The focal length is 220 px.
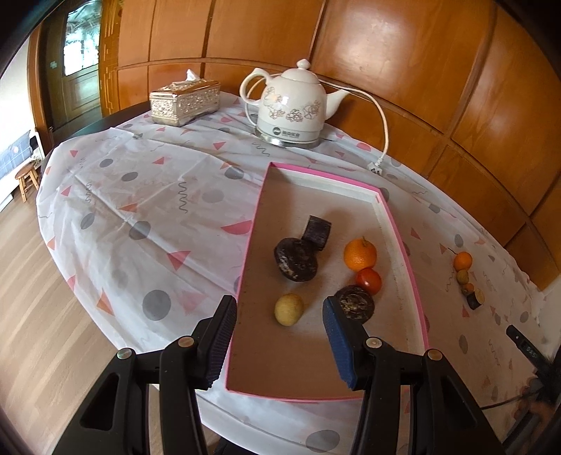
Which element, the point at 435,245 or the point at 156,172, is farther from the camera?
the point at 435,245

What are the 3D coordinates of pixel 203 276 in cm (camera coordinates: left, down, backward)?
(7.2, 3.1, -19.8)

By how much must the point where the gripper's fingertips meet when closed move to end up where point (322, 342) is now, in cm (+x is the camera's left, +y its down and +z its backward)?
(-4.0, 5.4, -4.6)

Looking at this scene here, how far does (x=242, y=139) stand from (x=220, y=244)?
0.268 m

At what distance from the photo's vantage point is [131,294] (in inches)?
6.72

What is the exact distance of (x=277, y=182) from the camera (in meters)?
0.313

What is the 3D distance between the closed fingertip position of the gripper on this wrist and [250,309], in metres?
0.065

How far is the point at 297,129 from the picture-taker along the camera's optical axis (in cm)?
38.4

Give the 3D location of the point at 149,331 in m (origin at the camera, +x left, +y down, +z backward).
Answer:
(0.117, 0.079, -0.158)

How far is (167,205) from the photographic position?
25.1cm

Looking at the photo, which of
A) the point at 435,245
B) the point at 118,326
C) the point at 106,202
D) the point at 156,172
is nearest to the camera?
the point at 118,326

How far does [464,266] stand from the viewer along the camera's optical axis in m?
0.275

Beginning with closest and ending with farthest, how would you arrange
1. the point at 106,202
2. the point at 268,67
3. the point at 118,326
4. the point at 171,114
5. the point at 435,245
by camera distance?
1. the point at 118,326
2. the point at 106,202
3. the point at 435,245
4. the point at 171,114
5. the point at 268,67

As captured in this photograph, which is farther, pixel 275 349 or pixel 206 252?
pixel 206 252

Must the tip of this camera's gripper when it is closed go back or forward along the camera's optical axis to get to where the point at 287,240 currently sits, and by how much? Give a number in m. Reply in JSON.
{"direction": "forward", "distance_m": 0.078}

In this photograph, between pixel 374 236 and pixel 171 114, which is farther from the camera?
pixel 171 114

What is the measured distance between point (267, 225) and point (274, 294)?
0.088 m

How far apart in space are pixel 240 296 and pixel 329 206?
18.6 cm

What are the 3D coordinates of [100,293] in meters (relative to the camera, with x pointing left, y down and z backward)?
(0.195, 0.055, -0.171)

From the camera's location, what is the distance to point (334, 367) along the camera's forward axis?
6.41 inches

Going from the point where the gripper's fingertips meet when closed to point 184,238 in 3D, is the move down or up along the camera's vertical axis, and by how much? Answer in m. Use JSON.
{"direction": "up", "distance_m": 0.040}

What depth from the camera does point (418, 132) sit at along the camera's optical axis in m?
0.383

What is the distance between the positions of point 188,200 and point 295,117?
0.260 m

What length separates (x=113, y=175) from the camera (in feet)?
0.901

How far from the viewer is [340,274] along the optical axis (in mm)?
229

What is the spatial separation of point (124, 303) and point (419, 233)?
43.5 cm

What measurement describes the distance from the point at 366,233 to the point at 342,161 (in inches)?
6.42
